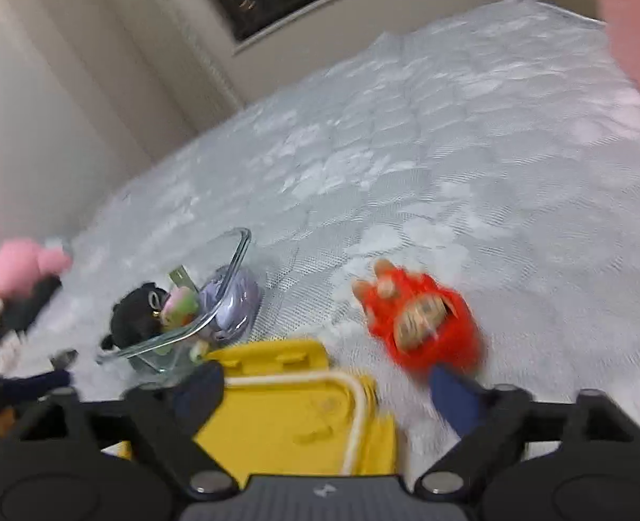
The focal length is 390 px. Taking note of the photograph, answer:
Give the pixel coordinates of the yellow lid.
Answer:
[289, 426]

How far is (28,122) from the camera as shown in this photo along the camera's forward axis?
1.372m

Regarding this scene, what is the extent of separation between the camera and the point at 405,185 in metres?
0.396

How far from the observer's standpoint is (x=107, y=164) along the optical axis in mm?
1745

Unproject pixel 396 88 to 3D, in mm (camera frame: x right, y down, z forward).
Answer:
(140, -318, 671)

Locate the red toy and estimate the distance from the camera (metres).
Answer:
[424,323], 0.198 metres

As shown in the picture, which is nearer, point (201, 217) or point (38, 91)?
point (201, 217)

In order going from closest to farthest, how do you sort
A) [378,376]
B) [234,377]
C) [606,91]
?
1. [378,376]
2. [234,377]
3. [606,91]

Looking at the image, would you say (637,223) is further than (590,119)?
No

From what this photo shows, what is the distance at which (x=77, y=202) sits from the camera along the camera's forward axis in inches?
61.84

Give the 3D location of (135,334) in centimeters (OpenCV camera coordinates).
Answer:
(-18.2, 7.1, 35.3)

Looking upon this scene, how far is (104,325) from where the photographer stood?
1.838ft

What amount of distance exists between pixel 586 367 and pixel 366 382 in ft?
0.426

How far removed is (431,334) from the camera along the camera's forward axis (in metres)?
0.193

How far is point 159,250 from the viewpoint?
662mm

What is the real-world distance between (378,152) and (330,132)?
18.6 centimetres

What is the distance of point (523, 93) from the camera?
1.377 ft

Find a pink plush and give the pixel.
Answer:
(21, 272)

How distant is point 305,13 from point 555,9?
155.4 centimetres

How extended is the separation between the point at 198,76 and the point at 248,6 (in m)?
0.521
